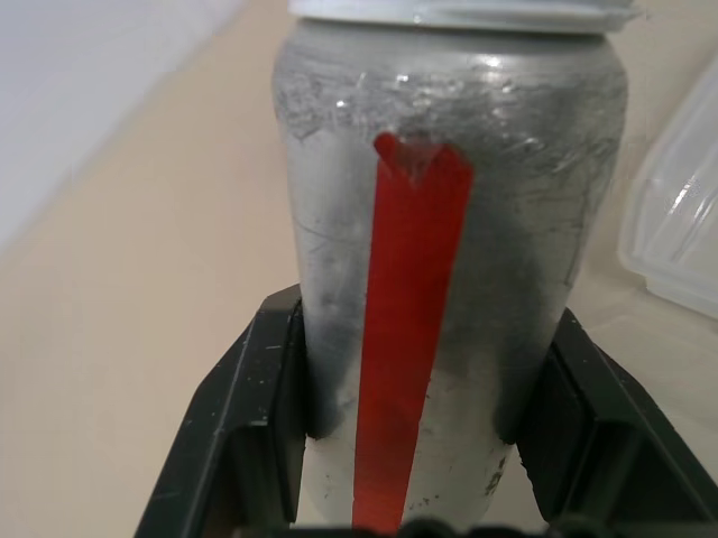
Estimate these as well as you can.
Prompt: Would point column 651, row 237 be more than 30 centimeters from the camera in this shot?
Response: No

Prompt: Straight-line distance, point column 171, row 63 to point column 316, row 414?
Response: 46.8 centimeters

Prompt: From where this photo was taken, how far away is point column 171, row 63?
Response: 44.0 centimeters

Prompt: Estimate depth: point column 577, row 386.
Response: 6.4 centimeters

